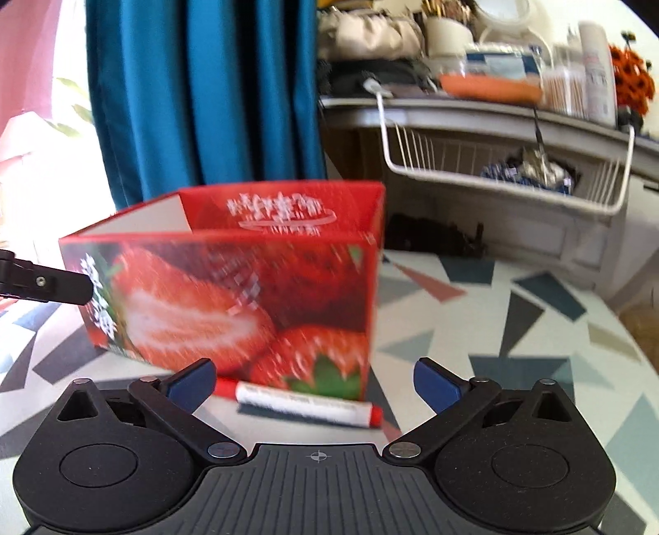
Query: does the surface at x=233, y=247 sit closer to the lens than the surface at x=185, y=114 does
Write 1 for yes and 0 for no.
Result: 1
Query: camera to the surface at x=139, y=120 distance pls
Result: 41.7 cm
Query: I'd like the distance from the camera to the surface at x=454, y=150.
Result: 49.7 cm
